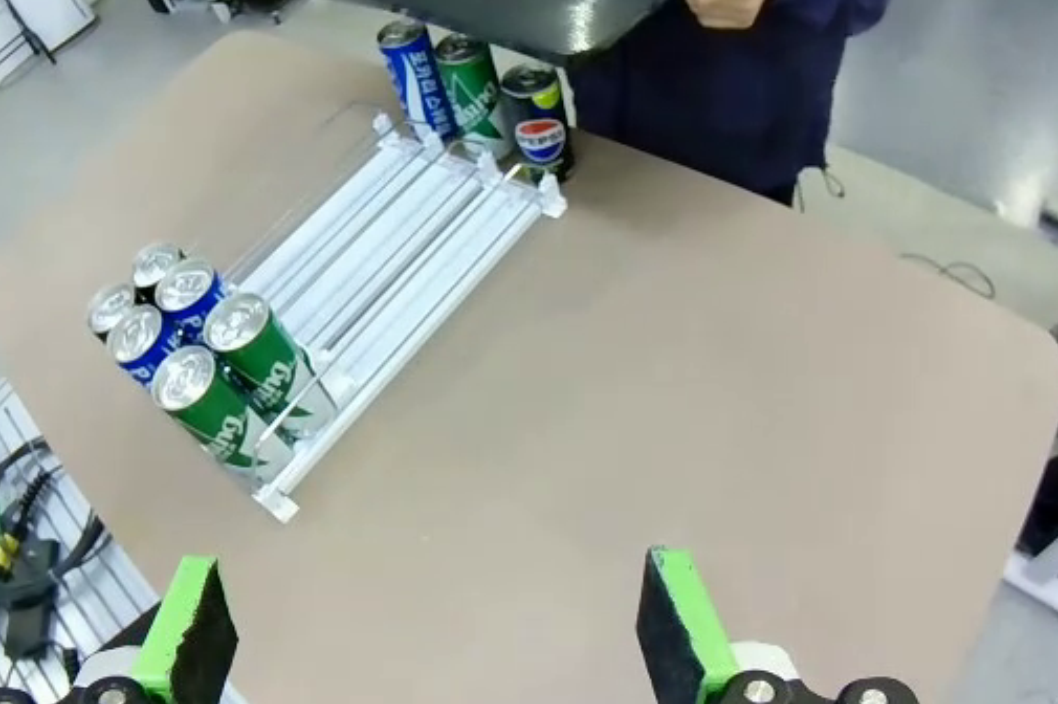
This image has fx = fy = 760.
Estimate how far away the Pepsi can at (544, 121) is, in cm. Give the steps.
Actual size: about 4.9 cm
Endpoints: (512, 128), (565, 117)
Size in pixels = sqrt((565 - 512)^2 + (128 - 117)^2) = 54 px
Depth = focal length * actual size / size in pixels = 760 * 4.9 / 54 = 69.0 cm
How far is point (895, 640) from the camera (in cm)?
41.0
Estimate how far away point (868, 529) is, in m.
0.46
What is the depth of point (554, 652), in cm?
47.4
